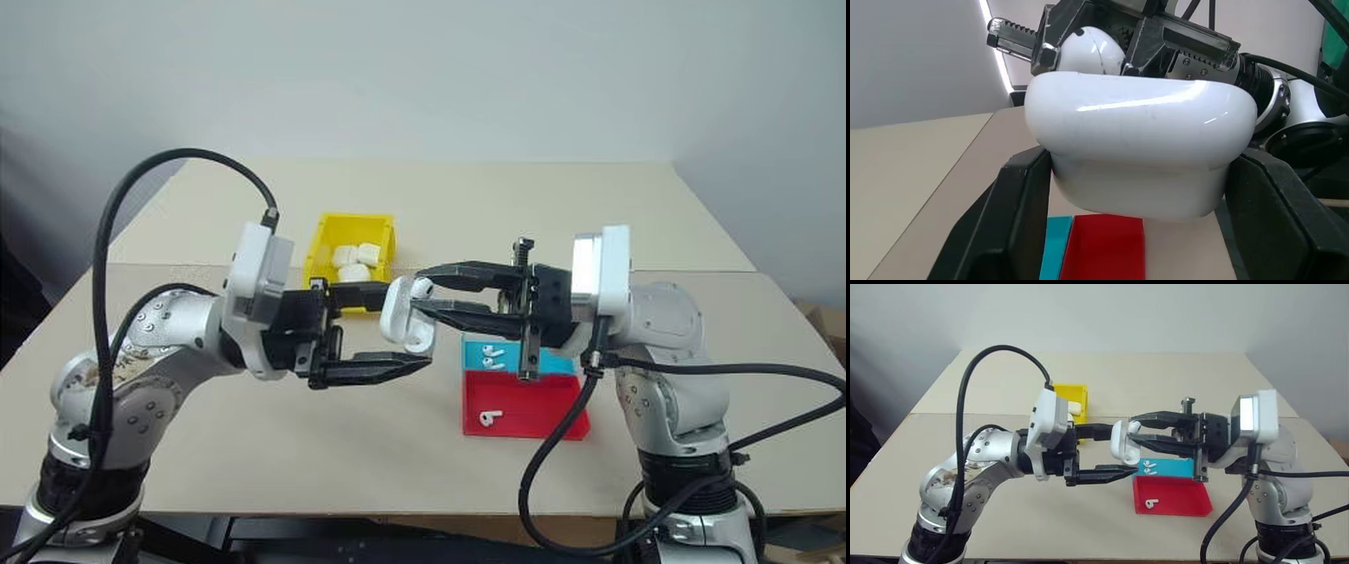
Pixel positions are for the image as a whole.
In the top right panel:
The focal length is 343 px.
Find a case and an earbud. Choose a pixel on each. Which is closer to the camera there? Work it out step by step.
Case: at (1141, 137), depth ≈ 8.1 cm
Earbud: at (1089, 49), depth ≈ 13.0 cm
Depths: 8.1 < 13.0
Closer to the camera: case
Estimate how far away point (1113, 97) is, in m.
0.081
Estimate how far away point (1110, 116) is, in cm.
8.1
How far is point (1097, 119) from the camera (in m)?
0.081
